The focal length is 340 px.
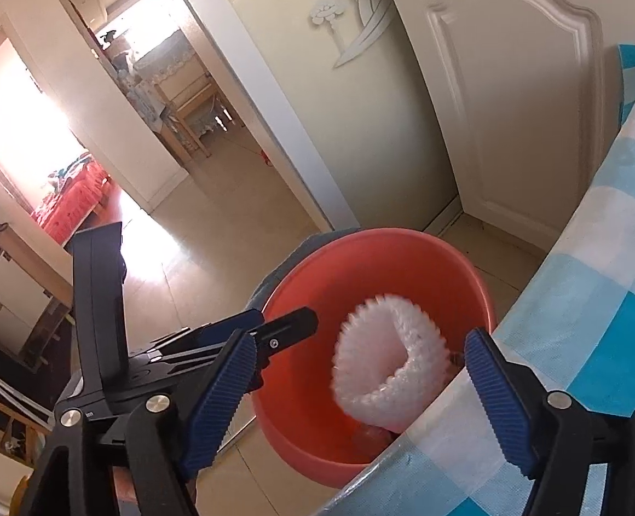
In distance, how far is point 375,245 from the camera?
0.323 meters

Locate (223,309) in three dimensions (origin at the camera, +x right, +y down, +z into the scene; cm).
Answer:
(-35.2, 19.2, 120.9)

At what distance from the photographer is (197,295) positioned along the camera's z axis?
134.9cm

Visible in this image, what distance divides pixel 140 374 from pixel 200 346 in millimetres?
87

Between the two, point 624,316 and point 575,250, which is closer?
point 624,316

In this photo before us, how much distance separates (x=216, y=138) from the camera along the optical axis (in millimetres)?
2529

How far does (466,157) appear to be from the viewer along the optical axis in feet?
2.033

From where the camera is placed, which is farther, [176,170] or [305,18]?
[176,170]

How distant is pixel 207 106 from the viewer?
234.4 cm

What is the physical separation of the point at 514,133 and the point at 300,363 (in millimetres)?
479

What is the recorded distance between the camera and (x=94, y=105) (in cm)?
172.9

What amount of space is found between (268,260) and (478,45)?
1005mm

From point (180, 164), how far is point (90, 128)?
78.3 centimetres

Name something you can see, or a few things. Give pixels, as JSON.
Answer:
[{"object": "white foam net", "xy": [389, 355]}]

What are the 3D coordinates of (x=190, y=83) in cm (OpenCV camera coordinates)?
(-92.8, -119.6, 202.3)

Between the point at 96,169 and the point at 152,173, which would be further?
the point at 96,169

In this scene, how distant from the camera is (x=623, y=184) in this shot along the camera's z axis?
0.126 m

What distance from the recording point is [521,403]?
0.067 m
